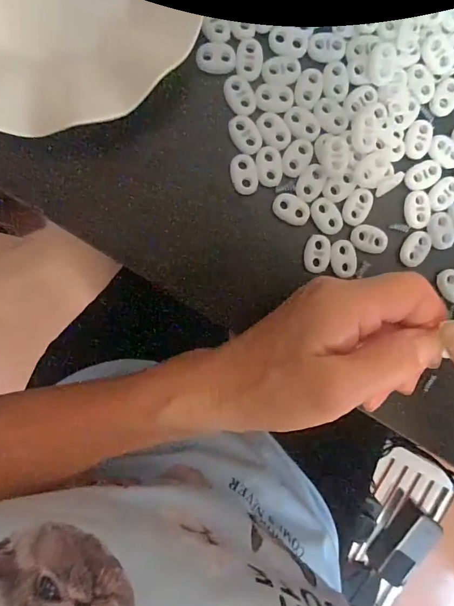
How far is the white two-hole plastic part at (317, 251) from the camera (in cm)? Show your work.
Edges: (317, 234), (317, 274)
Real size ≈ 2.4 cm
Size in the image = 274 − 234 = 40 px
Focal length ≈ 400 px
Depth = focal length × real size / size in the image = 400 × 2.4 / 40 = 24.0 cm
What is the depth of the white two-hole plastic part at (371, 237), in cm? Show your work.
Edges: (350, 239), (388, 239)
Real size ≈ 2.3 cm
Size in the image = 388 − 350 = 38 px
Depth = focal length × real size / size in the image = 400 × 2.3 / 38 = 24.2 cm
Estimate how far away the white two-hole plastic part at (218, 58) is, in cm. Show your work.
Edges: (195, 58), (236, 58)
Real size ≈ 2.3 cm
Size in the image = 236 − 195 = 41 px
Depth = focal length × real size / size in the image = 400 × 2.3 / 41 = 22.4 cm
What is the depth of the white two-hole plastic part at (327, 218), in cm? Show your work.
Edges: (317, 198), (335, 234)
Real size ≈ 2.4 cm
Size in the image = √((335 − 317)² + (234 − 198)²) = 40 px
Depth = focal length × real size / size in the image = 400 × 2.4 / 40 = 24.0 cm
